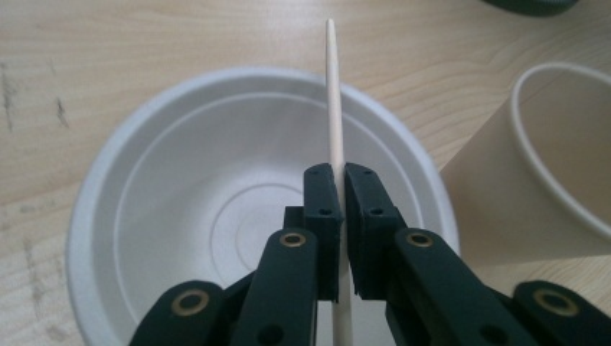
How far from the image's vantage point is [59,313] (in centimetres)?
12.1

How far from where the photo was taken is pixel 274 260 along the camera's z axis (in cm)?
6.5

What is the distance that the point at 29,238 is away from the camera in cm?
13.0

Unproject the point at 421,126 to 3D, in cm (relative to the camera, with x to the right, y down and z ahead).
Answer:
(7.6, -3.1, 20.6)

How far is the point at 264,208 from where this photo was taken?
0.157 metres

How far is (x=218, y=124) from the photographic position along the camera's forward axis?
0.459 ft

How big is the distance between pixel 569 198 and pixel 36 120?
0.222 meters

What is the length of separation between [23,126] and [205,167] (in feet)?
0.304

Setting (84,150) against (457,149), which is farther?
(457,149)

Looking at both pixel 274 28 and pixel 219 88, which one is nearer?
pixel 219 88

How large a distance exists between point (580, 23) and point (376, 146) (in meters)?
0.326

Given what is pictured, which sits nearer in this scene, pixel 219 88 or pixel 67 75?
pixel 219 88

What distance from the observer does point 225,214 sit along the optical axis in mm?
151

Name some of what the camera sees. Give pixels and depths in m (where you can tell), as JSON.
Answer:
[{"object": "white bowl", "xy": [137, 216]}, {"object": "thin wooden stick", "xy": [333, 108]}, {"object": "brown paper cup", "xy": [546, 188], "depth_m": 0.094}]

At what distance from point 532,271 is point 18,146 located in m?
0.276

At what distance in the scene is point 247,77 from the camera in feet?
0.449

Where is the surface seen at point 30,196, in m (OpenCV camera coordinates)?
(-0.122, 0.010, 0.137)

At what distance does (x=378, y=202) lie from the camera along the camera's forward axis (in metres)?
0.083
